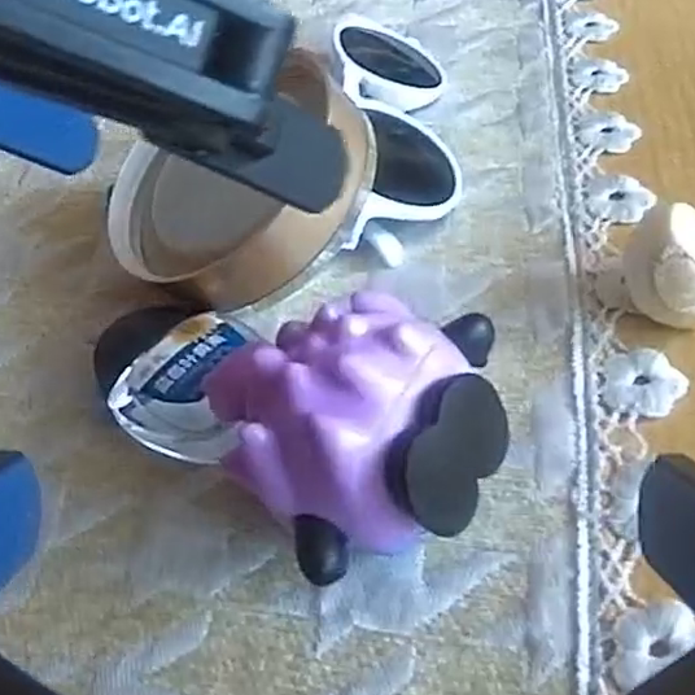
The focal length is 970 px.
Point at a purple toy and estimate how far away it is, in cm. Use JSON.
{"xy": [375, 431], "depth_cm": 17.7}
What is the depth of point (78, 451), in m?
0.23
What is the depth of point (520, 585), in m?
0.19
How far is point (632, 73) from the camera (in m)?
0.33
